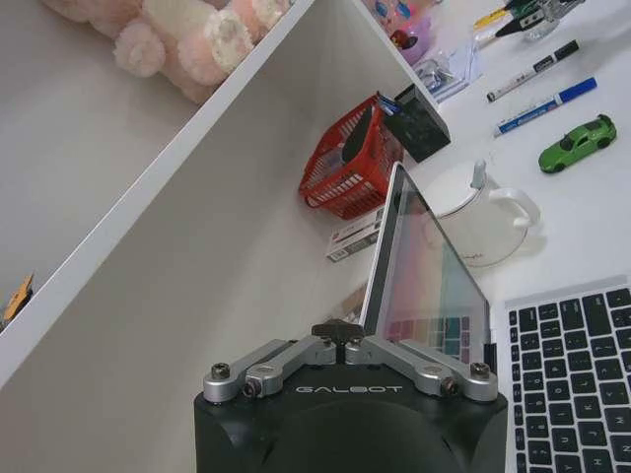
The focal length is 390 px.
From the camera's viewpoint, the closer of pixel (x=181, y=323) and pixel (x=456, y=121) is pixel (x=181, y=323).
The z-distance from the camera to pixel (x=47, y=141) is 0.48 m.
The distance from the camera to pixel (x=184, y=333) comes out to 0.52 m.
